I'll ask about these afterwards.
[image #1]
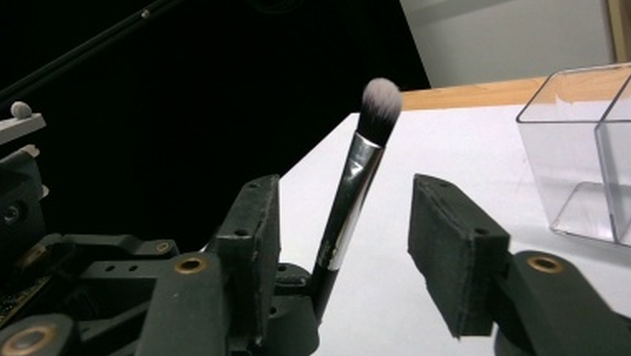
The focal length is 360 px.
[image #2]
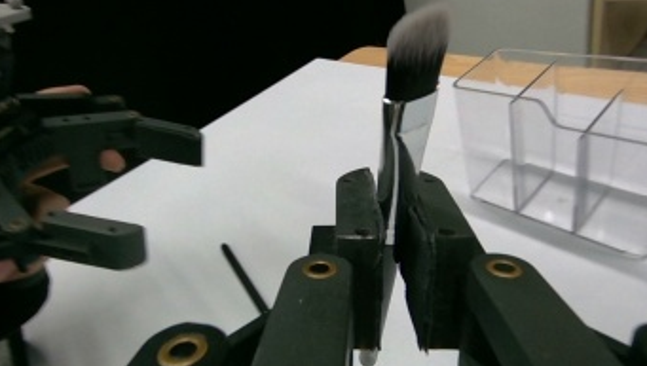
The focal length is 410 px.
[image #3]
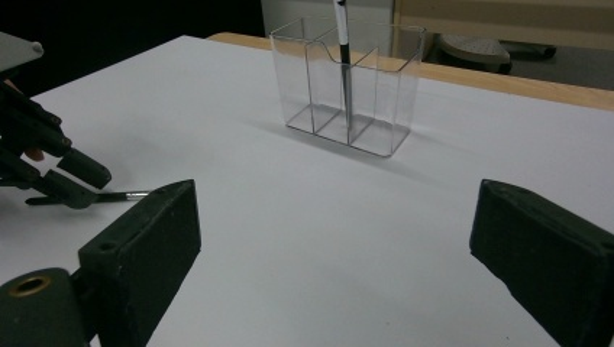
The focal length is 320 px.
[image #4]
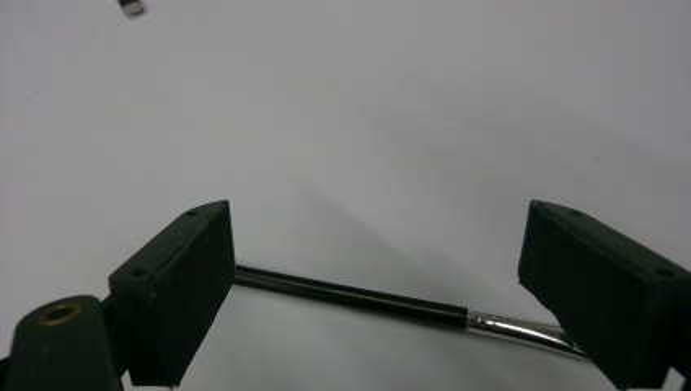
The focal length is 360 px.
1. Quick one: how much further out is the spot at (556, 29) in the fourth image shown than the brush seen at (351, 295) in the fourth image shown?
About 2.0 in.
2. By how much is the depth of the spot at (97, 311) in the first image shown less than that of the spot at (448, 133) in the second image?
10.6 in.
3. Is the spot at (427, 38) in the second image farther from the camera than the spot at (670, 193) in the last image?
No.
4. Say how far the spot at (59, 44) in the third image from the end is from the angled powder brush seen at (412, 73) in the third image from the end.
About 50.4 in.
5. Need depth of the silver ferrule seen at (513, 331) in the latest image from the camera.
About 4.8 in.
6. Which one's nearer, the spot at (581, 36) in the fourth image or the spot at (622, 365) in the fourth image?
The spot at (622, 365) in the fourth image.
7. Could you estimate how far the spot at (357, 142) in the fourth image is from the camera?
About 6.3 in.
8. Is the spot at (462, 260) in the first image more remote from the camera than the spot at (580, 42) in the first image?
No.
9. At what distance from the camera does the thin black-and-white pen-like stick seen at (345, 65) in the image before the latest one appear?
About 10.2 in.
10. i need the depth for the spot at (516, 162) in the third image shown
About 10.9 in.
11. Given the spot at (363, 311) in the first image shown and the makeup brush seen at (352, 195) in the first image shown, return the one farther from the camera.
The spot at (363, 311) in the first image shown.
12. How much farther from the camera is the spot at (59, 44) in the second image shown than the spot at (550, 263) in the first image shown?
40.6 in.
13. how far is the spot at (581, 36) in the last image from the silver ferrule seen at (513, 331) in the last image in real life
About 6.0 in.
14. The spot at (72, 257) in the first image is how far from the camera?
About 5.5 in.
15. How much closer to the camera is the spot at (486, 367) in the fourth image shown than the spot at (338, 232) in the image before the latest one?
4.7 in.
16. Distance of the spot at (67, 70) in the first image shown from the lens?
About 39.9 in.
